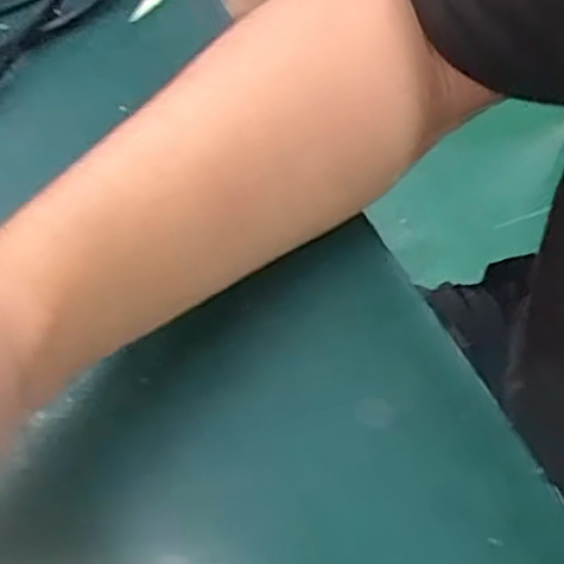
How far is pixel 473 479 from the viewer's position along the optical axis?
0.27m

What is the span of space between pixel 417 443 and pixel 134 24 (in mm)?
255

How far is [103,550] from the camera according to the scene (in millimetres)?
242

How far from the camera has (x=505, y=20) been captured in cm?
28.3

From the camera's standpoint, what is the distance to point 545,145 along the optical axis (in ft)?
1.63

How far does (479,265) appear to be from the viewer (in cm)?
53.6

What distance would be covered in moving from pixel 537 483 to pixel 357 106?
15.4 cm

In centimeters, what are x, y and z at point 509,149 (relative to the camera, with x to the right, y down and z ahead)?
(14.9, -8.6, 49.5)

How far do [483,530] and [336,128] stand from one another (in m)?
0.15

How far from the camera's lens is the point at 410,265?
0.53 meters

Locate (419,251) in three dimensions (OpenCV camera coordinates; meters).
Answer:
(0.096, -0.021, 0.527)

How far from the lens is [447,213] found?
0.52 metres

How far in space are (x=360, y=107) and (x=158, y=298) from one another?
11.1 centimetres

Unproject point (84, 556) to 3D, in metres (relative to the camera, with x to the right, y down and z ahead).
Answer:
(-0.062, 0.087, 0.240)

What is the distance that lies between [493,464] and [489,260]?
11.29 inches

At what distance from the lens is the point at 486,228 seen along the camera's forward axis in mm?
523

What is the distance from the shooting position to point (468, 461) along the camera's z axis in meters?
0.27
